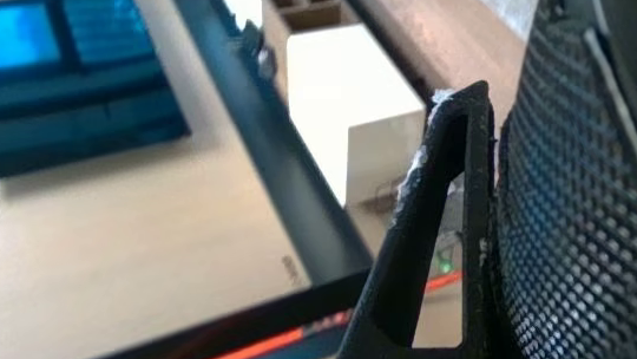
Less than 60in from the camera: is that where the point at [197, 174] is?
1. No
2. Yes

1

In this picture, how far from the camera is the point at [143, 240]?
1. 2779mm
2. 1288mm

1

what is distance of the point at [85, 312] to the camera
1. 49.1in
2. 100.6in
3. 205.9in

2

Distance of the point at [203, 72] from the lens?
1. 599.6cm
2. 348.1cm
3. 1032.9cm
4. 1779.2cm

2

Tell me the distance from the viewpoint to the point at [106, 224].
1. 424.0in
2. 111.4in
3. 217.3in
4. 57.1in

2

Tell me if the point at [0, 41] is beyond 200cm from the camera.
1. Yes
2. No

1

